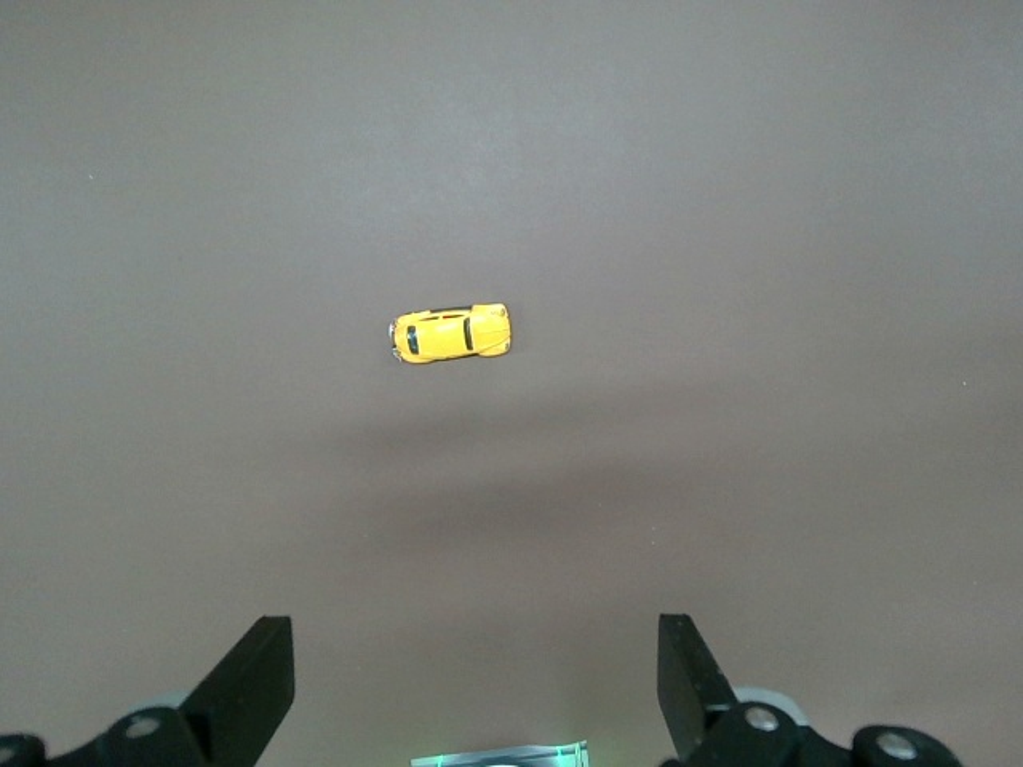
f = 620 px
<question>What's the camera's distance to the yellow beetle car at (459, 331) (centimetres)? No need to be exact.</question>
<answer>56 cm</answer>
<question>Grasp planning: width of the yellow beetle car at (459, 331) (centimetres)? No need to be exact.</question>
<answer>4 cm</answer>
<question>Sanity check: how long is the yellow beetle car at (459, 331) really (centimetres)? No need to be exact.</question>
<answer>11 cm</answer>
